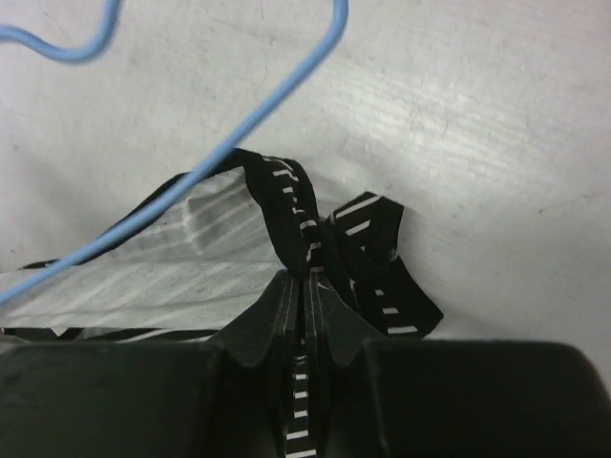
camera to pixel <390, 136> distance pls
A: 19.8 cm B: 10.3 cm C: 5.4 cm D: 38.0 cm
A
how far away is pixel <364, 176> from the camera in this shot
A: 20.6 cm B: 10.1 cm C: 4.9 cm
A
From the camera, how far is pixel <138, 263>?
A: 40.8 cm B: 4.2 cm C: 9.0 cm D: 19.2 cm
D
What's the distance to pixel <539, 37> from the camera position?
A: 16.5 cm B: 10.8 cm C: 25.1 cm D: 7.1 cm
A
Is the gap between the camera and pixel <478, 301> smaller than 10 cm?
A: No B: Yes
A
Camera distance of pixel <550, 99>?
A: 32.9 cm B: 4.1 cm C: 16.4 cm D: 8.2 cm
C
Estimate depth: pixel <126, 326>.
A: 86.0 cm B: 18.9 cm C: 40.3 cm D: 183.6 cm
B
